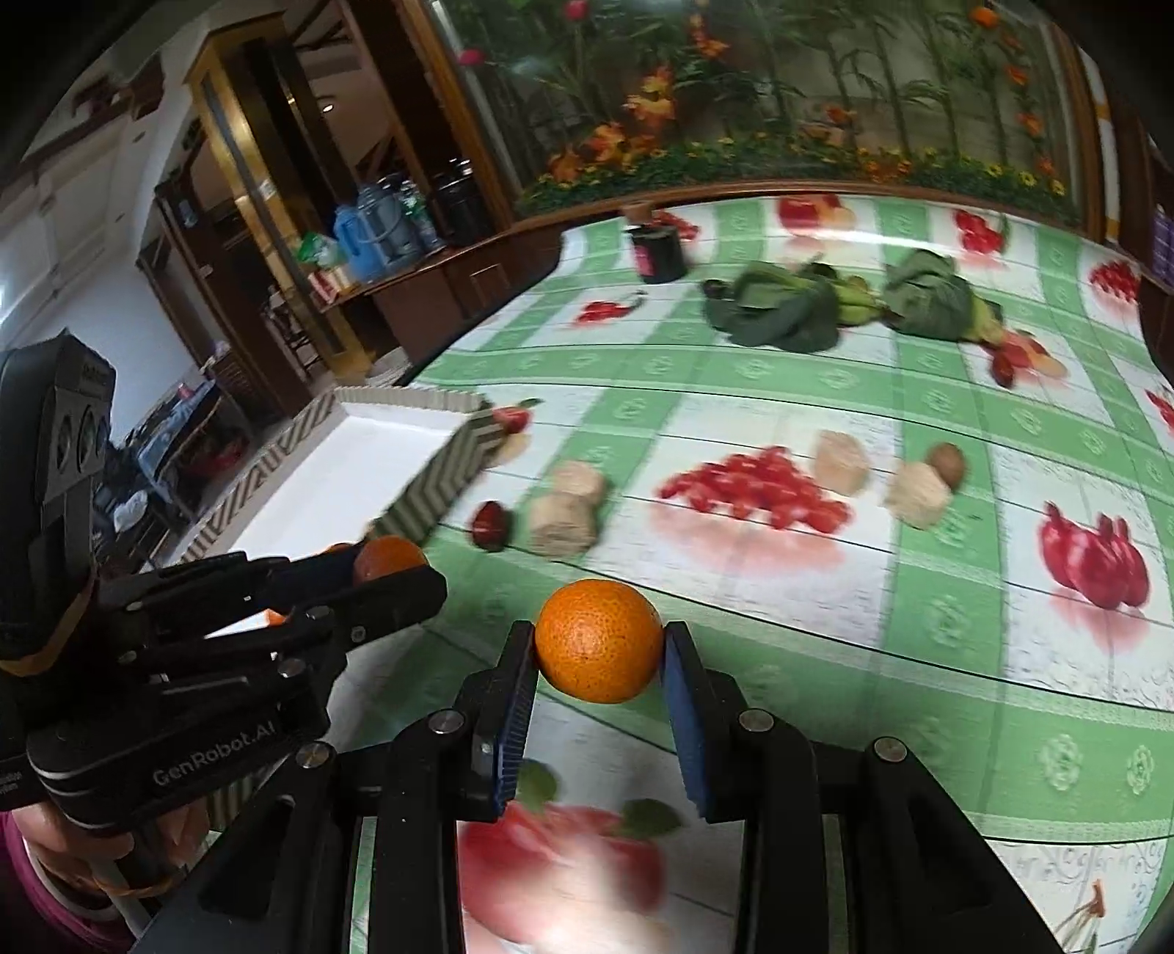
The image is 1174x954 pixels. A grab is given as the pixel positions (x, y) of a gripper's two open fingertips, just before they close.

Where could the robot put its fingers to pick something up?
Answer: [[460, 538], [527, 523]]

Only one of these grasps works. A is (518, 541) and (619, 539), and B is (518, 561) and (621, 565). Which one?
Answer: A

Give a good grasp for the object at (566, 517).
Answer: [[555, 589], [588, 456]]

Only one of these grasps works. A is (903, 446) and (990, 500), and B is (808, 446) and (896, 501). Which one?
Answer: A

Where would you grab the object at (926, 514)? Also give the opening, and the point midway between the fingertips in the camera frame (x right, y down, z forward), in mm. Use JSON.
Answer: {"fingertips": [[884, 465], [968, 517]], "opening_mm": 51, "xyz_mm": [158, -15, 171]}

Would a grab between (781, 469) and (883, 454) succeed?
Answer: Yes

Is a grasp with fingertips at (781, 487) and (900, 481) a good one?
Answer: No

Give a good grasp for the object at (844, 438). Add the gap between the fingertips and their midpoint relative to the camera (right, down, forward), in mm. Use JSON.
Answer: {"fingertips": [[803, 477], [872, 465]], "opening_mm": 38, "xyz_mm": [121, -25, 196]}

